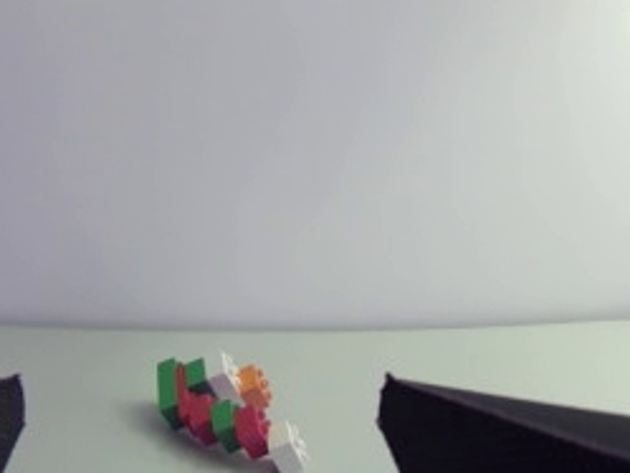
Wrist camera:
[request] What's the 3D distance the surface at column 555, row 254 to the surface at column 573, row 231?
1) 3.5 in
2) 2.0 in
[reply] 2
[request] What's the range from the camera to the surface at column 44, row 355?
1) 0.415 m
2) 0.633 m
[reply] 2
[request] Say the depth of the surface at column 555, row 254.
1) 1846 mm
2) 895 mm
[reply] 2
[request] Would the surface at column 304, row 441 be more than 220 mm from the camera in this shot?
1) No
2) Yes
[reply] 2
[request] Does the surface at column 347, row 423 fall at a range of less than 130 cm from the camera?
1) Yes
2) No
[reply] 1
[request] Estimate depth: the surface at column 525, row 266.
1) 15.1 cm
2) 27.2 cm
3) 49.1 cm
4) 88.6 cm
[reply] 4
